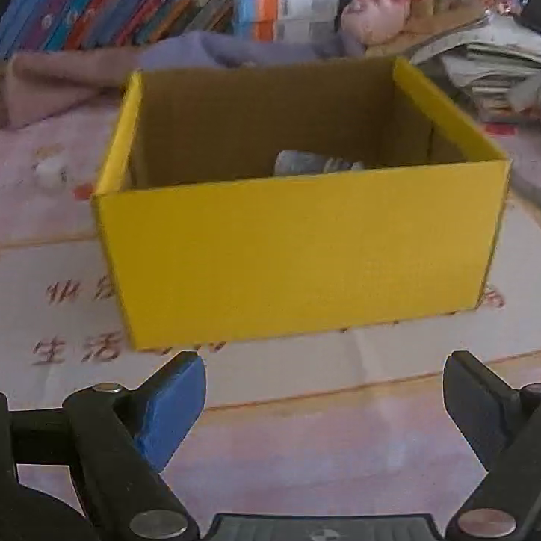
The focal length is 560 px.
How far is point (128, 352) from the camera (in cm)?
34.3
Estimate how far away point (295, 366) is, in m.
0.339
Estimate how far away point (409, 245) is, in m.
0.335
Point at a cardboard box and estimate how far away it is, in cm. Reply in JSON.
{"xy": [217, 249], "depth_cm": 31.1}
